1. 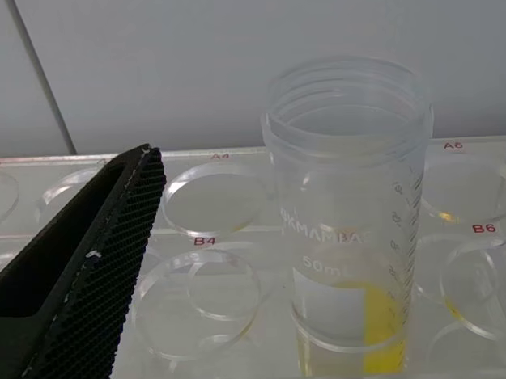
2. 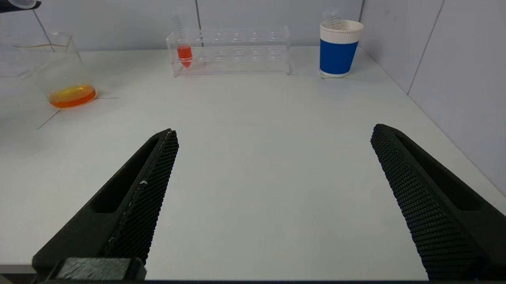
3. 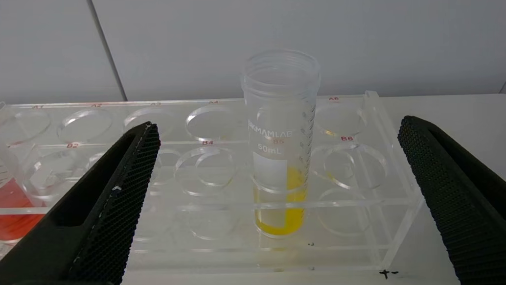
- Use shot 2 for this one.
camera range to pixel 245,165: 32 centimeters
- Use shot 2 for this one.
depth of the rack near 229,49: 58 centimeters
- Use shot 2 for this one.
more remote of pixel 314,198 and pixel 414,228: Pixel 314,198
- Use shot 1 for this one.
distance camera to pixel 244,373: 18 centimeters
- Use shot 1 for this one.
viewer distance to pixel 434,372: 17 centimeters
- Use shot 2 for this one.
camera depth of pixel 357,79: 50 centimeters
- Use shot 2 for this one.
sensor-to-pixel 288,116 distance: 40 centimeters
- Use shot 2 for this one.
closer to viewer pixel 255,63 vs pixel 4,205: Pixel 4,205
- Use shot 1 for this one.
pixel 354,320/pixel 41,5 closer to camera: Pixel 354,320
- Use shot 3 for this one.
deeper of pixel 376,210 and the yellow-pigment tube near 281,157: Pixel 376,210
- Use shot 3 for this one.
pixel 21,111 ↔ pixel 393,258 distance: 25 centimeters
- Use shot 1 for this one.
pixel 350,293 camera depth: 10 centimeters
